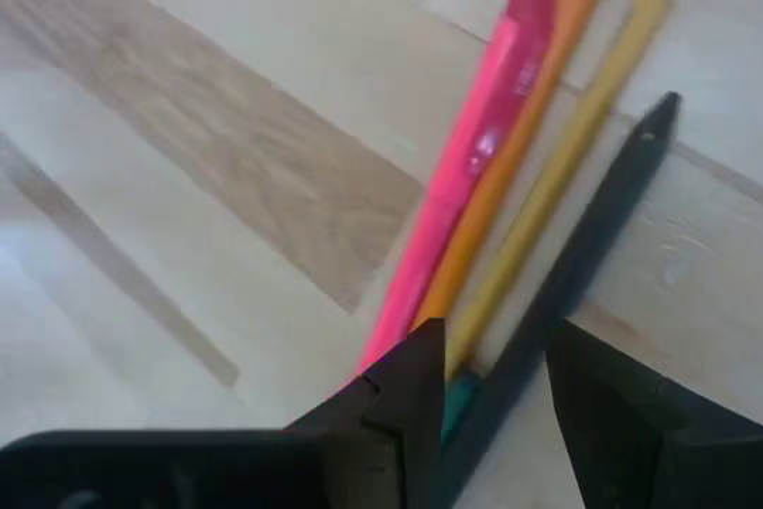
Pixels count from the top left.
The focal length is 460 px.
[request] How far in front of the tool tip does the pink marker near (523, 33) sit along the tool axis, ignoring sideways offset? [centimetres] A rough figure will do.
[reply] 4 centimetres ahead.
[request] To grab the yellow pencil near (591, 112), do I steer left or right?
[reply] I'd say right.
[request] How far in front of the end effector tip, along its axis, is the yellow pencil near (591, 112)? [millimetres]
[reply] Around 26 millimetres to go.
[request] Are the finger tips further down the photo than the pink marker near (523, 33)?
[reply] Yes.
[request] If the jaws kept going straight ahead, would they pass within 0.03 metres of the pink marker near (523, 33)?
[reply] No
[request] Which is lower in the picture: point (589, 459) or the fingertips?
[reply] Point (589, 459) is lower in the picture.
